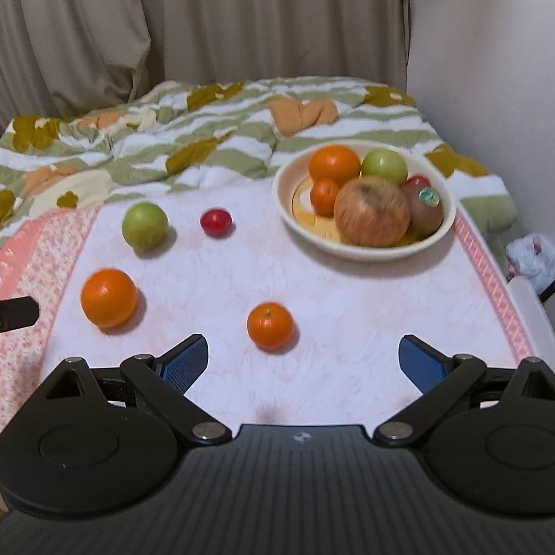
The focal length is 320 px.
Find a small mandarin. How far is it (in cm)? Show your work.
Pixel: (270, 325)
Endpoints: (250, 337), (293, 318)
Apparent span = sqrt((293 - 250)**2 + (337 - 318)**2) = 47 px
Physical span ~ 3.7 cm
Depth = focal length * physical span / apparent span = 320 * 3.7 / 47 = 25.2 cm
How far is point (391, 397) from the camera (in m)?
0.224
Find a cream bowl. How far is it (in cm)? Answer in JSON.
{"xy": [418, 246], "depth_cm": 27.8}
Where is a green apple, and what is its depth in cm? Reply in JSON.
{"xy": [144, 225], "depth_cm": 30.2}
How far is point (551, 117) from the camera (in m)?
0.518
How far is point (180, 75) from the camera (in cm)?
119.2
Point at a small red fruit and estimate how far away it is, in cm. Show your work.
Pixel: (216, 222)
Endpoints: (212, 208), (221, 239)
Apparent span = sqrt((221 - 212)**2 + (239 - 208)**2) = 32 px
Physical span ~ 3.5 cm
Depth = focal length * physical span / apparent span = 320 * 3.5 / 32 = 35.0 cm
